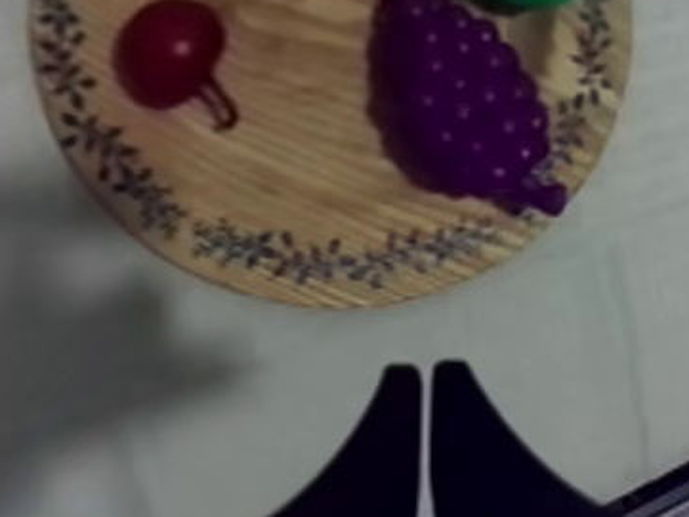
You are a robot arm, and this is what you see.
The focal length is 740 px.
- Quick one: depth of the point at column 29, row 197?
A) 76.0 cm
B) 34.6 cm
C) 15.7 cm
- B) 34.6 cm
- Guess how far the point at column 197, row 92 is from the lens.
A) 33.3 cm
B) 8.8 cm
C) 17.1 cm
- A) 33.3 cm
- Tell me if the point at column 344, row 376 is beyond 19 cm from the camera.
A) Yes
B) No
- A) Yes
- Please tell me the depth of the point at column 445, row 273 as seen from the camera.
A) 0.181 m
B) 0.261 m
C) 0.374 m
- C) 0.374 m
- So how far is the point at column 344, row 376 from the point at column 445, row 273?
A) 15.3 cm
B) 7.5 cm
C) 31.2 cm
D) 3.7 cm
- B) 7.5 cm
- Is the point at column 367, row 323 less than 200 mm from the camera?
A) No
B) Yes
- A) No
